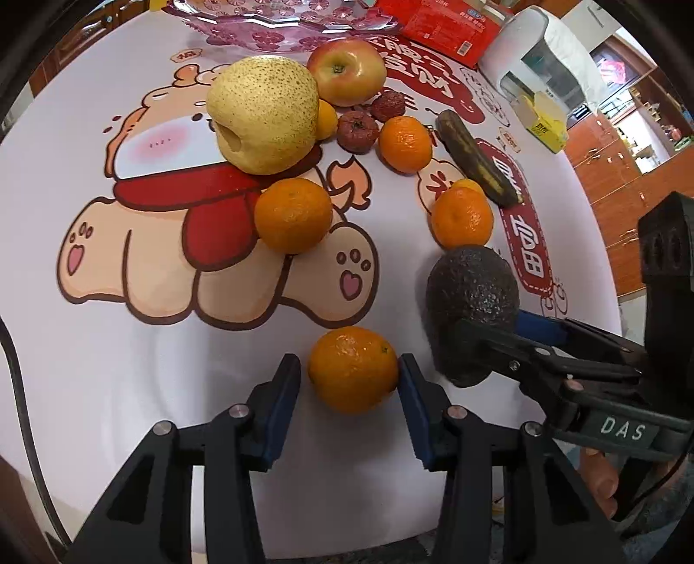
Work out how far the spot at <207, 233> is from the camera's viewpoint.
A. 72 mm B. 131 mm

B

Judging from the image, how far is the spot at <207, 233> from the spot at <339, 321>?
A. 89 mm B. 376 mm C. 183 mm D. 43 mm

A

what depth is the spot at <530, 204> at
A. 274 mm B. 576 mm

A

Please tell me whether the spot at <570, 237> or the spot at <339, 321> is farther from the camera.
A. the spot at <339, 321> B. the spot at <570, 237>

B

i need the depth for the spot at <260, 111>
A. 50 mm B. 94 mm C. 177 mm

B

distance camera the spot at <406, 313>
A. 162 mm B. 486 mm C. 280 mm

A

